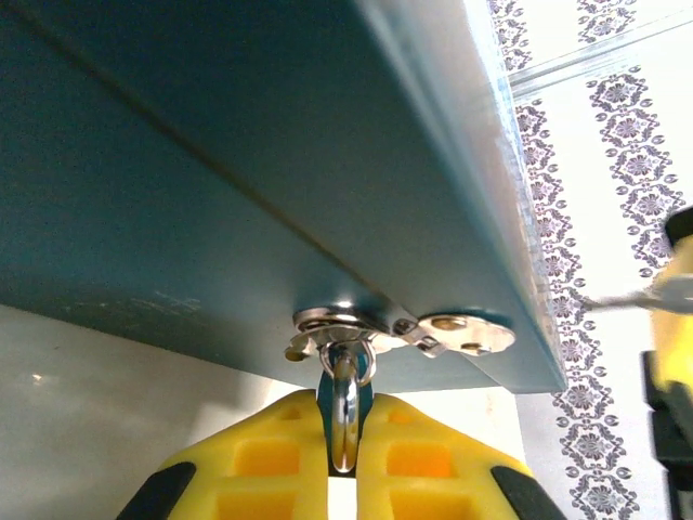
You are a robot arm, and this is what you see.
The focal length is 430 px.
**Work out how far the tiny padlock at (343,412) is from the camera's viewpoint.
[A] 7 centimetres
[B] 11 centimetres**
A

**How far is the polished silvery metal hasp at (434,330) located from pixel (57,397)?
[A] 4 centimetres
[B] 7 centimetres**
B

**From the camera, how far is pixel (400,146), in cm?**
4 centimetres

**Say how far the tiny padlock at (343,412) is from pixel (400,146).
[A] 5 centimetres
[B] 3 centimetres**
A

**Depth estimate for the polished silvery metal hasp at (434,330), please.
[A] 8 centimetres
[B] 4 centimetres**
A

